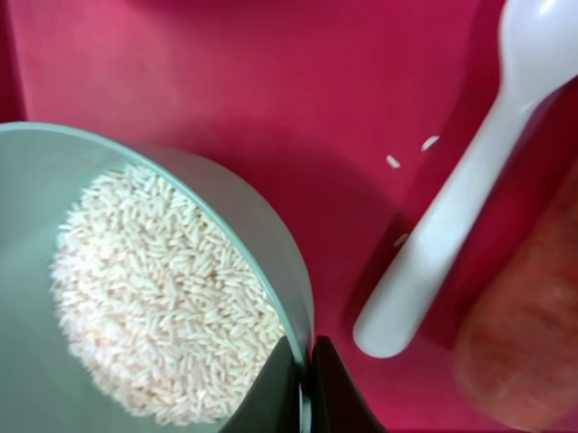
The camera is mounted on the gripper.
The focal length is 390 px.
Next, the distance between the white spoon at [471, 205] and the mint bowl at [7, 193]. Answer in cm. 13.5
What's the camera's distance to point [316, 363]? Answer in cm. 7.8
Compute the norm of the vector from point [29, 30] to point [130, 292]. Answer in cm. 9.4
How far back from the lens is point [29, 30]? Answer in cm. 13.3
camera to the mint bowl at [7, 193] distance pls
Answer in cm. 10.6
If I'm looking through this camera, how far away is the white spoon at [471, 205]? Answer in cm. 12.5
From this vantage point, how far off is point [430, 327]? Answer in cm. 14.7
